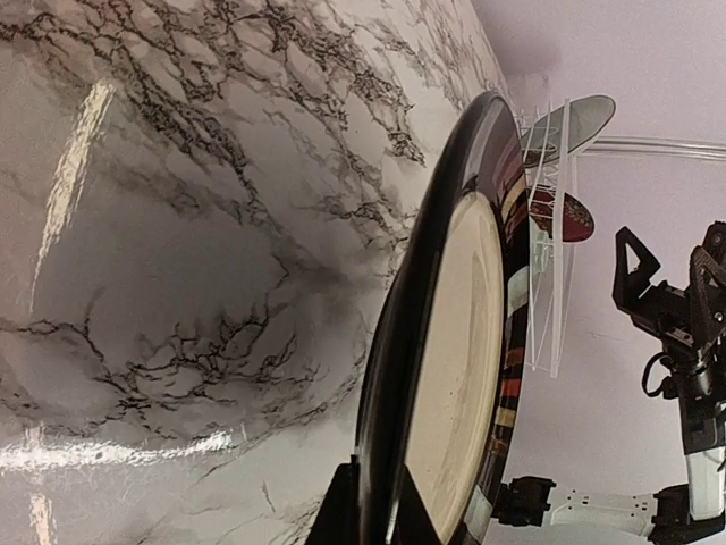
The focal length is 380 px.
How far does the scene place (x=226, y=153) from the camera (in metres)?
0.160

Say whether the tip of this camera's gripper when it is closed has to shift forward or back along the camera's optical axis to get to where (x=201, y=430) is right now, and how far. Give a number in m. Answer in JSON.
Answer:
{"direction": "forward", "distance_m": 0.065}

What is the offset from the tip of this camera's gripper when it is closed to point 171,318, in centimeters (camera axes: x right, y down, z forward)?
(-8.4, -3.7, 5.2)

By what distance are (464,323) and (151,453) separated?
15.5cm

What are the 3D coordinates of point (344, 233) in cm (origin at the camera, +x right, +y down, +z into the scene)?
(-1.7, -3.0, 24.2)

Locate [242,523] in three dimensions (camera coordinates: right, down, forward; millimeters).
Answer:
(-73, 138, 179)

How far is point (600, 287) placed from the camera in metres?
0.749

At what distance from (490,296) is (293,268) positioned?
0.352 feet

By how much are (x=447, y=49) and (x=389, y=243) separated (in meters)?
0.253

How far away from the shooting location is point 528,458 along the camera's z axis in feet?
2.492

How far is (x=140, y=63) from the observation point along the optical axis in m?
0.116

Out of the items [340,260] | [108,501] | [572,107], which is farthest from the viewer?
[572,107]

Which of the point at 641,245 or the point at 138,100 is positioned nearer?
the point at 138,100

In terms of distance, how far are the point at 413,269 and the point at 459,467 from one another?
0.160 metres

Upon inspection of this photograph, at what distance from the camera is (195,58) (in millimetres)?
137

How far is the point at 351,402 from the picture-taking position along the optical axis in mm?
263

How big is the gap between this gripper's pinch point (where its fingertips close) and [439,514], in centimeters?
10.4

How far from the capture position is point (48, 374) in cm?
9.9

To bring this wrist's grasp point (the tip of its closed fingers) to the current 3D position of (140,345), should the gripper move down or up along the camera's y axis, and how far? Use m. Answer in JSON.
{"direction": "up", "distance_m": 0.027}

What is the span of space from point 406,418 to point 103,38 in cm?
16.2

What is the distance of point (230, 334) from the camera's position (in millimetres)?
172

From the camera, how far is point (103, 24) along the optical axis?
0.099m

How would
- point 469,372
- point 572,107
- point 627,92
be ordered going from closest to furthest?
point 469,372 → point 572,107 → point 627,92

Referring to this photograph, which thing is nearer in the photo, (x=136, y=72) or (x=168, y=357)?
(x=136, y=72)

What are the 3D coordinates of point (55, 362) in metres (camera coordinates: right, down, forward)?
(-0.111, 0.029, 0.101)

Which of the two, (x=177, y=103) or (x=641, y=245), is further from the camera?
(x=641, y=245)

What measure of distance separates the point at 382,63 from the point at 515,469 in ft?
2.795
